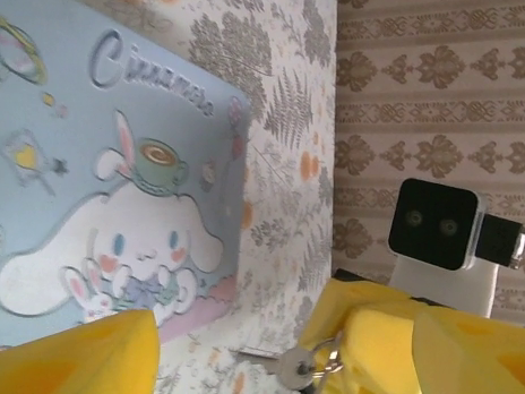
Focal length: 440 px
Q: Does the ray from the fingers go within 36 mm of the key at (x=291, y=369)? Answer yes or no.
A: no
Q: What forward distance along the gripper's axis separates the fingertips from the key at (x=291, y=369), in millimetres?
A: roughly 39 mm
